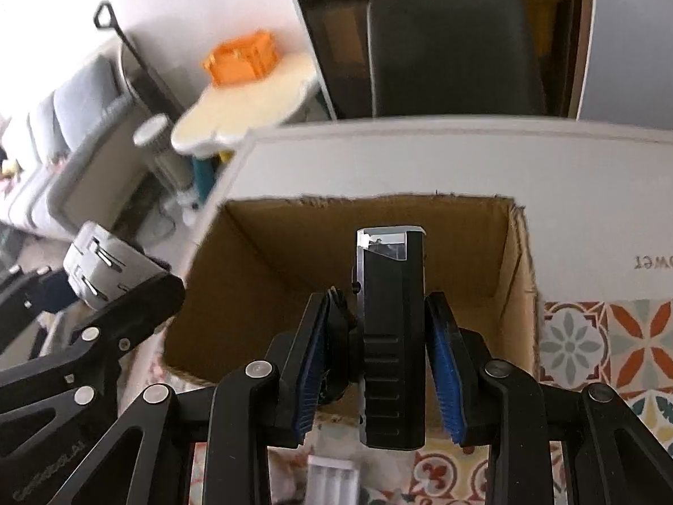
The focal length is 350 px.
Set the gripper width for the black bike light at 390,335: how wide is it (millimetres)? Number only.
18
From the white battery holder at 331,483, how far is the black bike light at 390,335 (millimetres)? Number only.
255
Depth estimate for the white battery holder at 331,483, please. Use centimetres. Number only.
24.0
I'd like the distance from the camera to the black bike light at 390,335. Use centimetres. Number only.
9.3
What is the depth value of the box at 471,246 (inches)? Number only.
10.1
